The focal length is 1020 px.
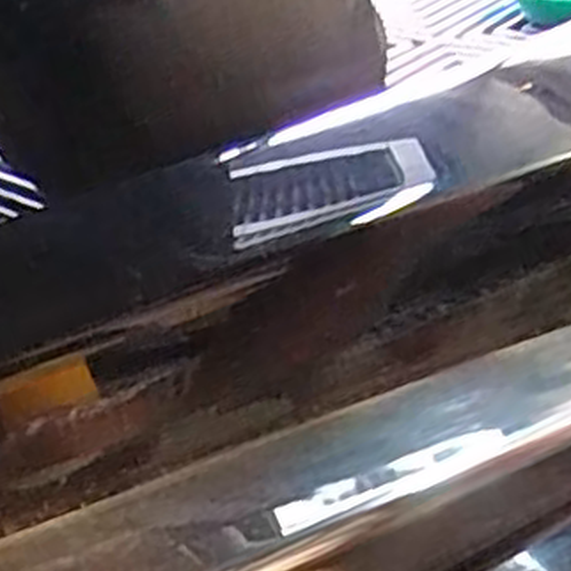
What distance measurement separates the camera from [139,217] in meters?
0.358

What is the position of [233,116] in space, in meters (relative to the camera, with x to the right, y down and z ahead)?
(-0.018, -0.056, 0.339)

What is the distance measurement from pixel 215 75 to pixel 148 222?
5.7 centimetres

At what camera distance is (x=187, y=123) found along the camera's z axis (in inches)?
13.49

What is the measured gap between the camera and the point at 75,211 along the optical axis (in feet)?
1.210

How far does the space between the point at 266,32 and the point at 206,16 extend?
0.069 ft

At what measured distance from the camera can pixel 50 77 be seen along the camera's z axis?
364 millimetres

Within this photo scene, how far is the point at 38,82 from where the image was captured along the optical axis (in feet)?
1.201

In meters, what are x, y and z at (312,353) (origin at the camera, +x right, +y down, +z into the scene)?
(0.008, 0.020, 0.299)

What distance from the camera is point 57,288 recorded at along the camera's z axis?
0.371 m

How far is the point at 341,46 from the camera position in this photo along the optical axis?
1.179ft

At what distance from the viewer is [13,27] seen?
1.200 ft

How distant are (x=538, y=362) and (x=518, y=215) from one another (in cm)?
5.4

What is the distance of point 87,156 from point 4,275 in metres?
0.056

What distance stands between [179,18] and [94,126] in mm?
51

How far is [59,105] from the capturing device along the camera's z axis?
0.365 m

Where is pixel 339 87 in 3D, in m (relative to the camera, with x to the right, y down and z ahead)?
(0.018, -0.067, 0.350)

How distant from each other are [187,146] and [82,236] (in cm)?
5.6
